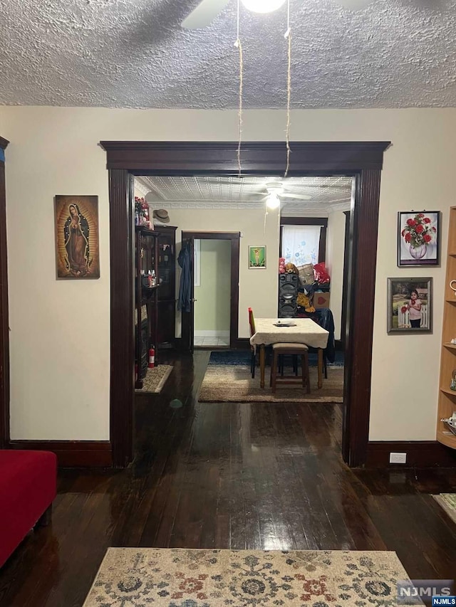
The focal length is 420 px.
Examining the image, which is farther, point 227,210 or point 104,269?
point 227,210

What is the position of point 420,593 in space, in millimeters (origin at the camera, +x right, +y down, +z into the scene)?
(888, 1337, 1928)

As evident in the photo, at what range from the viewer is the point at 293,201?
6715mm

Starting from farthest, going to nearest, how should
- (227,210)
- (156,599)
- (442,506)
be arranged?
(227,210) → (442,506) → (156,599)

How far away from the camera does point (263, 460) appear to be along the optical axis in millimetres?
3236

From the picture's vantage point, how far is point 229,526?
2418 millimetres

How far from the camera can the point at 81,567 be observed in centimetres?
208

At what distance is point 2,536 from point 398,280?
2775 mm

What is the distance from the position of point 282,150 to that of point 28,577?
290 centimetres

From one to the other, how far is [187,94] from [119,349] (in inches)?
70.3

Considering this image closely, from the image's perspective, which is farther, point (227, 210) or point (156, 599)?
point (227, 210)

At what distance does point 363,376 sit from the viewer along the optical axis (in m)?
3.05

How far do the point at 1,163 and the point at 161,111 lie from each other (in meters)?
1.15

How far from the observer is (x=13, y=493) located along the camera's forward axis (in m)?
2.02

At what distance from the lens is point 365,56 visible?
2156 mm

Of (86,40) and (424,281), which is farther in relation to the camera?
(424,281)

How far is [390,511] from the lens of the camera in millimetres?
2582

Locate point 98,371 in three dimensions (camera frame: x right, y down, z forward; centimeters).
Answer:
(-95, 49, 306)

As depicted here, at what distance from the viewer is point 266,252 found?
7219 millimetres

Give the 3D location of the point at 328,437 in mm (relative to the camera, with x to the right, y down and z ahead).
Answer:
(883, 1182, 3689)

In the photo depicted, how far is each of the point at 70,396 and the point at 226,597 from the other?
1.77m

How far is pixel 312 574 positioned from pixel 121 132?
2.91 metres

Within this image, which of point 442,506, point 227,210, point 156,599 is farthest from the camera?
point 227,210
